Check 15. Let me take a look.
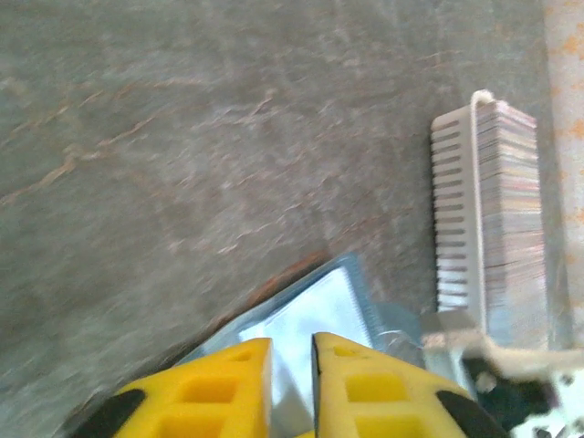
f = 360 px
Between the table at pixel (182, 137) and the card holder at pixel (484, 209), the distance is 22.1 centimetres.
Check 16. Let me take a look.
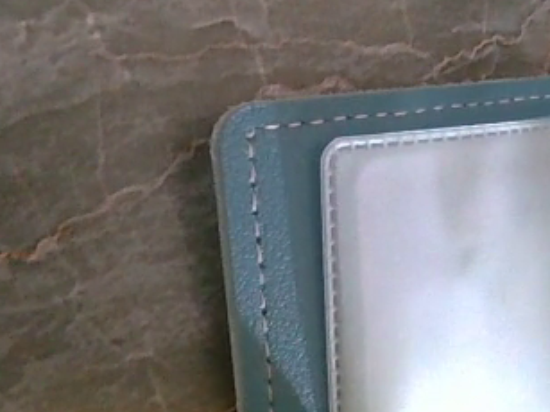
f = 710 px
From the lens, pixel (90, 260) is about 8.2 centimetres away.
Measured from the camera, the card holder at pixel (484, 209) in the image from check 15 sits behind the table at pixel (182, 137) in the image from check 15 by 10.1 centimetres.
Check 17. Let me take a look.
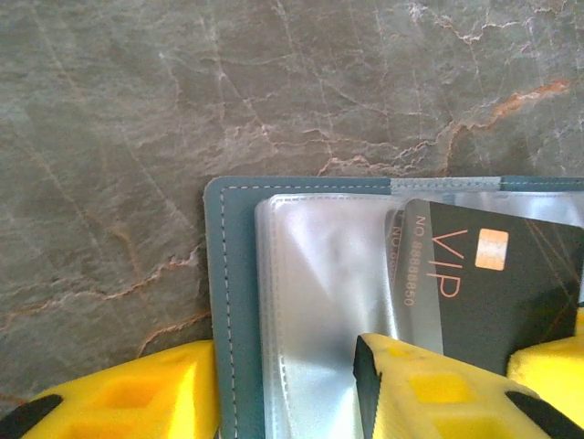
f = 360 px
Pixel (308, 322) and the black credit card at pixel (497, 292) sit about 5.7 centimetres from each other.
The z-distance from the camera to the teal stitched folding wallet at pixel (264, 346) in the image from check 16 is 8.7 centimetres.
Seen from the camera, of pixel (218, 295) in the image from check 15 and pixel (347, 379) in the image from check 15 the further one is pixel (218, 295) in the image from check 15.
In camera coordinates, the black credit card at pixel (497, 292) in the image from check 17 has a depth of 10.3 centimetres.
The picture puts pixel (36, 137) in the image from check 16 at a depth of 7.9 centimetres.
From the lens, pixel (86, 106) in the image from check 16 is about 8.1 centimetres away.
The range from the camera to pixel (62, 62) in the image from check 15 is 13.6 centimetres.
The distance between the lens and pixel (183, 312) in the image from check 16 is 8.7 centimetres.
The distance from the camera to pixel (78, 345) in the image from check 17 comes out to 7.8 centimetres.
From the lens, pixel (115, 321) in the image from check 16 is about 8.3 centimetres away.
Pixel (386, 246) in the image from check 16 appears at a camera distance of 9.1 centimetres.
